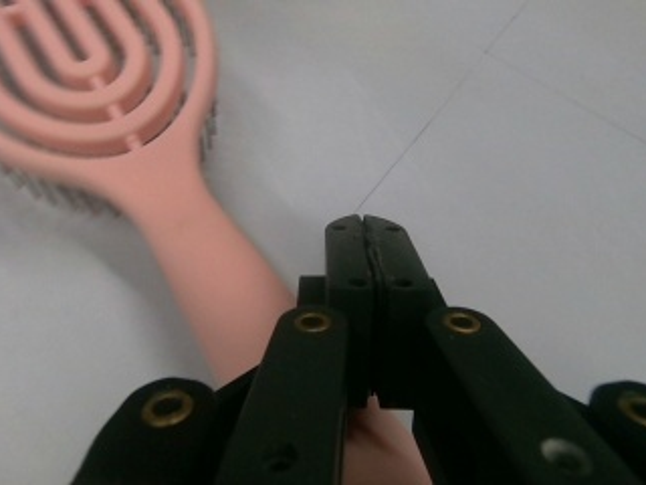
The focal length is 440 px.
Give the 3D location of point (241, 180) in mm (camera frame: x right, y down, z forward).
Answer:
(-27, -20, 145)

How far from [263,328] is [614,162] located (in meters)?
0.168

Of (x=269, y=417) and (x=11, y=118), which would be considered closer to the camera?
(x=269, y=417)

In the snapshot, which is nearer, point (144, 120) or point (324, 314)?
point (324, 314)

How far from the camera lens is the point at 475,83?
0.189 m

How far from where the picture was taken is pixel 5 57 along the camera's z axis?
4.39 inches

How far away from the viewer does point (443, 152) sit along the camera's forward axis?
0.546 feet

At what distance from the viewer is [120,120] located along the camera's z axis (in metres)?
0.113

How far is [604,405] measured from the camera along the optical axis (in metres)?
0.057

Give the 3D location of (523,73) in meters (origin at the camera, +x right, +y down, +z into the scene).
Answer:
(0.092, -0.077, 0.199)

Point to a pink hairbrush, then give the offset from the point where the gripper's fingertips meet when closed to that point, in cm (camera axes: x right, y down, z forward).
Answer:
[91,81], offset (-7.0, -4.9, 0.3)

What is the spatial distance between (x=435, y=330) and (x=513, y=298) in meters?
0.083

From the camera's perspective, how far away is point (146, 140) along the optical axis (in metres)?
0.116

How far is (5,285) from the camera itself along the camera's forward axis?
0.117 meters

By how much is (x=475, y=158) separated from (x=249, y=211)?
89 millimetres

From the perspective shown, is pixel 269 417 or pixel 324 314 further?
pixel 324 314

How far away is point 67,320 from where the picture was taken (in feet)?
0.378

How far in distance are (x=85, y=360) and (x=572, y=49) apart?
24.5cm
